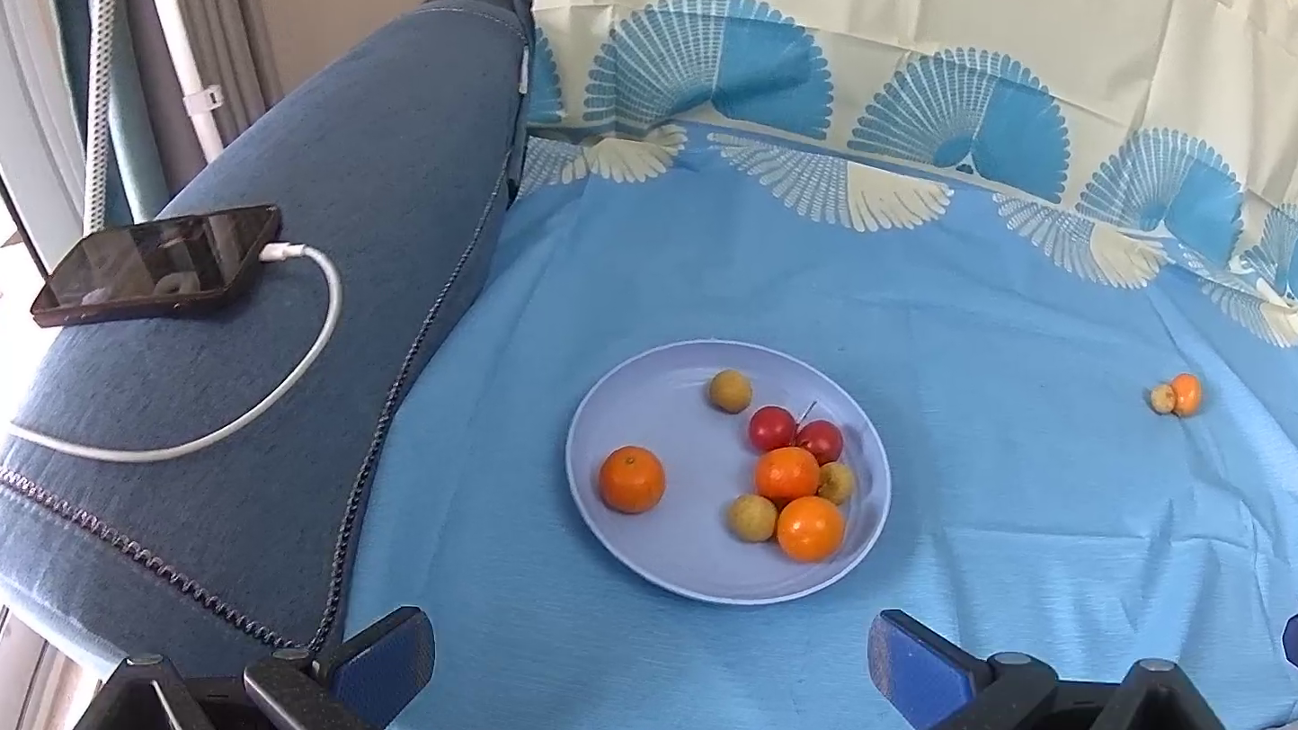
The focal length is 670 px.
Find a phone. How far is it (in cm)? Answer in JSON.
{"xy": [158, 264], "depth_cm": 26.1}
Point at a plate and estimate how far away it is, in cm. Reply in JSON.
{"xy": [657, 564], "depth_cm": 36.6}
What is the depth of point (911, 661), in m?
0.12
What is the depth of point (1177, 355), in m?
0.51
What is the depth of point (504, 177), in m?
0.59
